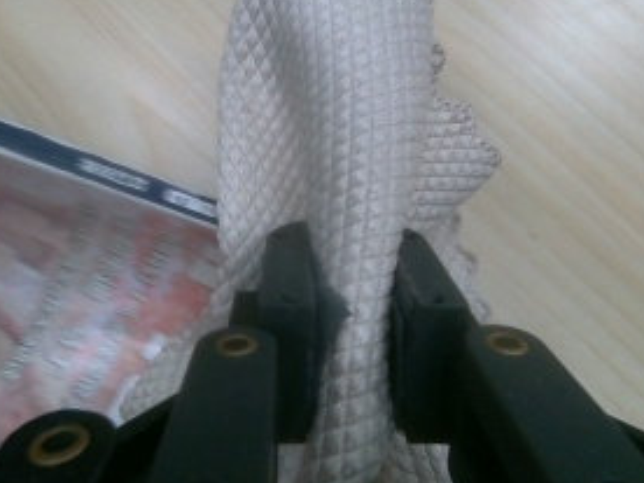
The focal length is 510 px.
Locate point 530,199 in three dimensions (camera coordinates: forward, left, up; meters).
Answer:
(0.161, -0.065, 0.013)

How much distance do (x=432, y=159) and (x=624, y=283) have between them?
0.086 metres

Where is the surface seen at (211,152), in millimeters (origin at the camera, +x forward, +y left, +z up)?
(152, 34, 27)

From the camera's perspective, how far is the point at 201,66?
0.525 feet

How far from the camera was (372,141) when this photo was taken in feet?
0.286

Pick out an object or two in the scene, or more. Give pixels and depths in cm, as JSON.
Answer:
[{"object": "quilted grey cloth", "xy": [348, 124], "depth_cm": 8.7}]

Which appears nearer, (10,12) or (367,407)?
(367,407)

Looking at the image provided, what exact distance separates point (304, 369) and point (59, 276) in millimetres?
87

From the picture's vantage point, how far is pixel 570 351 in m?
0.149

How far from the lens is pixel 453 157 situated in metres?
0.113

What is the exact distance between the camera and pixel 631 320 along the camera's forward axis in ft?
0.505

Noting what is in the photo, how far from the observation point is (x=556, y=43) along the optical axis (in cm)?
18.0

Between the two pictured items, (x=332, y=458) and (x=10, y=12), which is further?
(x=10, y=12)

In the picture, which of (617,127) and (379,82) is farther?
(617,127)

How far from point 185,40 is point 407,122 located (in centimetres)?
10.4

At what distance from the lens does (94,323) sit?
12.8 centimetres

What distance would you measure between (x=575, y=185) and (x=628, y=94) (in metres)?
0.043

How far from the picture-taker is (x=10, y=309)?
126 mm
